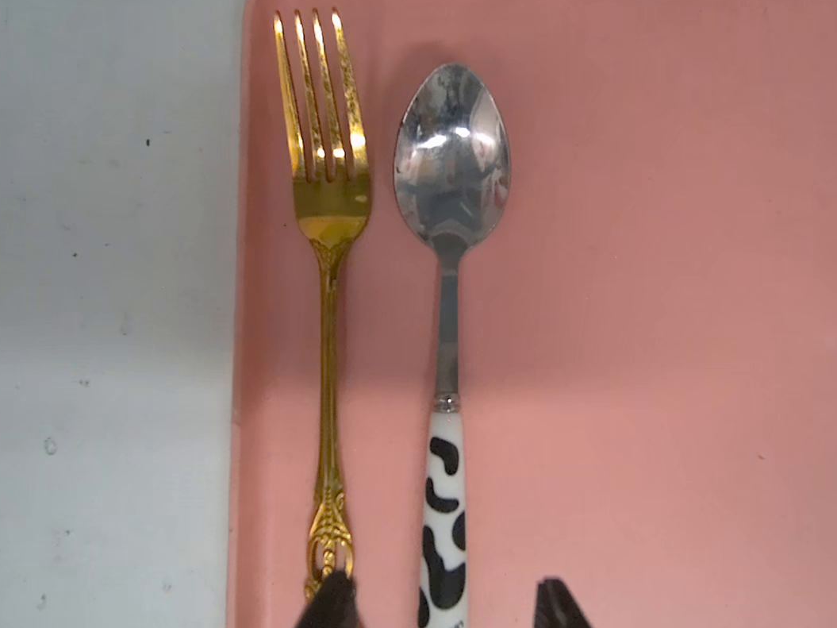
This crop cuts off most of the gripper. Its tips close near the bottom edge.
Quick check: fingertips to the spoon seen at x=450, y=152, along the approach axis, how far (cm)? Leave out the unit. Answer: 10.5
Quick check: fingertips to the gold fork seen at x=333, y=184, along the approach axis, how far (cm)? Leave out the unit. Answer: 11.3
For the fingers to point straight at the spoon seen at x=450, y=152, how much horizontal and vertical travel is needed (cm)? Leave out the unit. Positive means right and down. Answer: +0.0, -5.0
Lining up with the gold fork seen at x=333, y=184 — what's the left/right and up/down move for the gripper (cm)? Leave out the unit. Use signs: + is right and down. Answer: -3.9, -3.8
